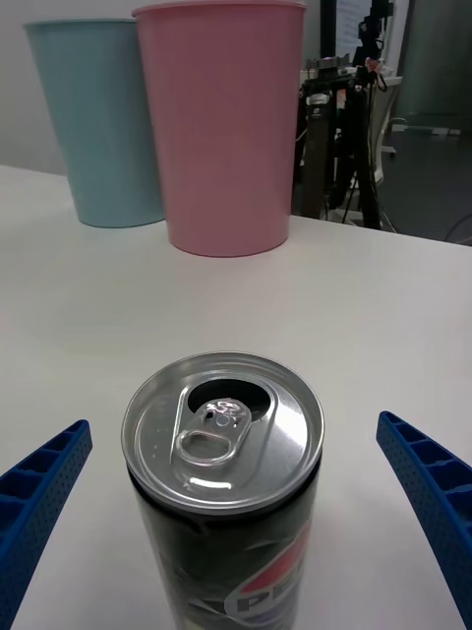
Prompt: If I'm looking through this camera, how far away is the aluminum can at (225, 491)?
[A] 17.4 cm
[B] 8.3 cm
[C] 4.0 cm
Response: B

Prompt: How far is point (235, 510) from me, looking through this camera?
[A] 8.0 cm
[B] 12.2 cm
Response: A

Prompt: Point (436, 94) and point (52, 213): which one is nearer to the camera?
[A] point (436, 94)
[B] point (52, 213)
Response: B

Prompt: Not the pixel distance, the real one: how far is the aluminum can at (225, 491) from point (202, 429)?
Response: 1.7 cm

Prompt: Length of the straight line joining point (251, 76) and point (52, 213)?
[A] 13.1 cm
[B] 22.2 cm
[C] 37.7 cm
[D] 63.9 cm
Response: C

